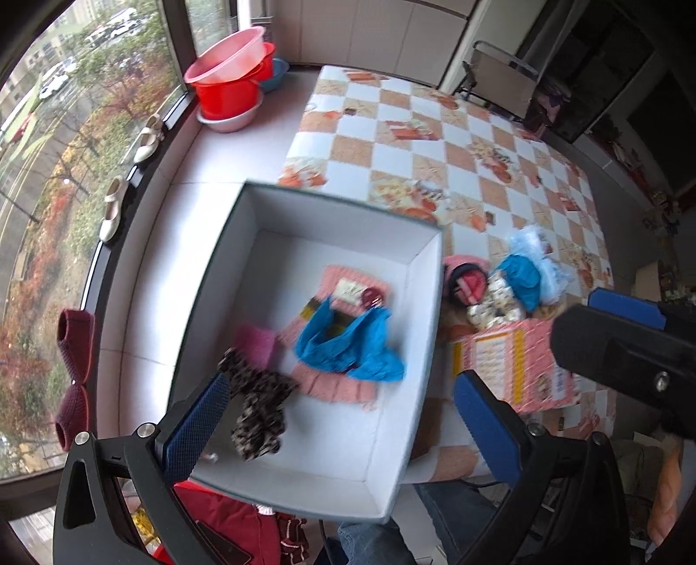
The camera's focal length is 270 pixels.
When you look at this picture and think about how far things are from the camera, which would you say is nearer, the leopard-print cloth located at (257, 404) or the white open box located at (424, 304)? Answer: Between the leopard-print cloth located at (257, 404) and the white open box located at (424, 304), the one that comes first in depth is the leopard-print cloth.
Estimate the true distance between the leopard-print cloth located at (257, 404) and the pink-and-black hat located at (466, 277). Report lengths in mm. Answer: The Euclidean distance from the leopard-print cloth located at (257, 404) to the pink-and-black hat located at (466, 277) measures 264 mm.
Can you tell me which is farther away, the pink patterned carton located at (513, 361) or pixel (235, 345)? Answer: Measured from the camera, the farther of the pink patterned carton located at (513, 361) and pixel (235, 345) is pixel (235, 345).
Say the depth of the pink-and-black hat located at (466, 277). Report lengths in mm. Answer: From the lens, the pink-and-black hat located at (466, 277) is about 295 mm away.
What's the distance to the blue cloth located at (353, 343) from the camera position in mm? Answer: The blue cloth located at (353, 343) has a depth from the camera of 271 mm.
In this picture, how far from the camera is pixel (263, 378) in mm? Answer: The distance from the camera to pixel (263, 378) is 246 mm.
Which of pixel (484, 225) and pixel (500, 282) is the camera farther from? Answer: For pixel (484, 225) versus pixel (500, 282), the deeper object is pixel (484, 225).
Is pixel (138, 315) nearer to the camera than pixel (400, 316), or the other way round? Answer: Of pixel (400, 316) and pixel (138, 315), the one in front from the camera's view is pixel (400, 316).
